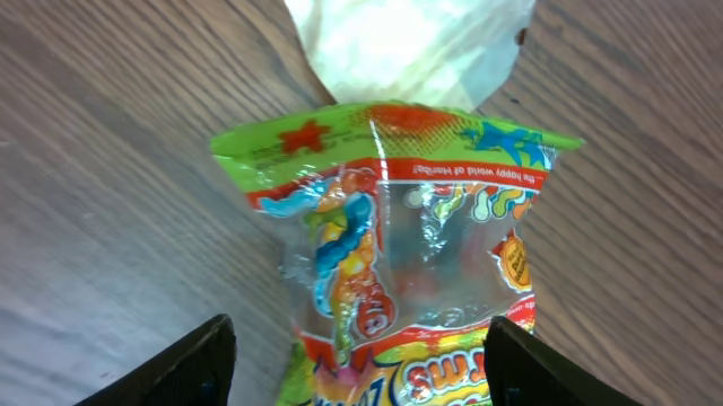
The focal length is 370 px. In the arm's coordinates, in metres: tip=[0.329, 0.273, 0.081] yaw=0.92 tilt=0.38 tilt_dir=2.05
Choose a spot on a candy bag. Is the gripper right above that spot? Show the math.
Candy bag: pixel (394, 248)
Going straight down, the gripper lands at: (340, 288)
Gap right in the picture ≈ 0.020 m
Gap up in the picture ≈ 0.014 m
Picture right, in the arm's axes = (cos(yaw), sin(yaw)) = (cos(0.92), sin(0.92)) = (0.606, 0.796)
Picture up, in the arm's axes = (-sin(yaw), cos(yaw)) = (-0.796, 0.606)
Move = gap right × picture right + gap up × picture up = 0.020 × (0.606, 0.796) + 0.014 × (-0.796, 0.606) = (0.001, 0.024) m
New position = tip + move = (0.329, 0.273) + (0.001, 0.024) = (0.330, 0.297) m
Distance to move = √(0.001² + 0.024²) = 0.024 m
Lined up (within 0.02 m)? 0.024 ≥ 0.02, so no
